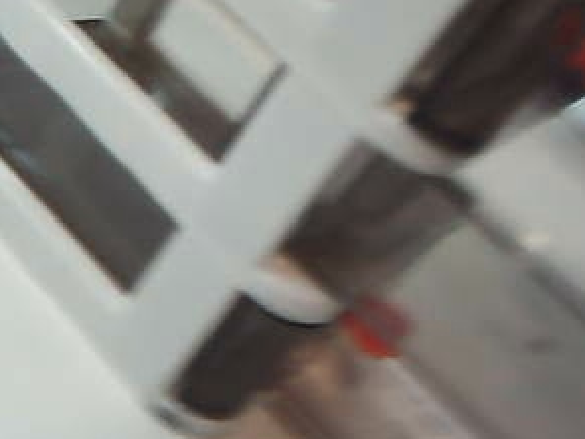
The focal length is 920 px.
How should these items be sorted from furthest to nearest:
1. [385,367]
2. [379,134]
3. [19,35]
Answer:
[385,367]
[19,35]
[379,134]

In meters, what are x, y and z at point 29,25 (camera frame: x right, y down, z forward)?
(-0.068, -0.051, 0.232)

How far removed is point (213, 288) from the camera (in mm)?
216

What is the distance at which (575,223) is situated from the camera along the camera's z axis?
0.513m

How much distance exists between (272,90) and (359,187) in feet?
0.095

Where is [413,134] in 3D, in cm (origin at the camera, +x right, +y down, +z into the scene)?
(2.4, -1.7, 19.0)

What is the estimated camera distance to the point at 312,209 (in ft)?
0.667

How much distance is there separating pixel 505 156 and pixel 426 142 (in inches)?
13.96

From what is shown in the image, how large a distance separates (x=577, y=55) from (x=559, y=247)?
28.8 centimetres

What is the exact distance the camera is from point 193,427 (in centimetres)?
24.3

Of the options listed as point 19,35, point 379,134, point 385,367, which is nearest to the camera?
point 379,134

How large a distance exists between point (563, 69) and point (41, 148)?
0.132 metres

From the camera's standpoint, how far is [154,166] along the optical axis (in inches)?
8.47

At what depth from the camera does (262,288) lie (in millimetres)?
212

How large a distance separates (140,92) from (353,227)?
60 millimetres

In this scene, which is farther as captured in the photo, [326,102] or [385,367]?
[385,367]

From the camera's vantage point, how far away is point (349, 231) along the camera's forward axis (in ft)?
0.720

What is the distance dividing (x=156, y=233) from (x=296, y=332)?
43mm

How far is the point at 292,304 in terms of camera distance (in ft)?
0.703

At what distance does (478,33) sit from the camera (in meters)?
0.182

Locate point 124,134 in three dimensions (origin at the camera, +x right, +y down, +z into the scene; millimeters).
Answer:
(-40, -20, 217)

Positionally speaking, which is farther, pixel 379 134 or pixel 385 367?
pixel 385 367

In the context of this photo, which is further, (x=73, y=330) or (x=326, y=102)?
(x=73, y=330)
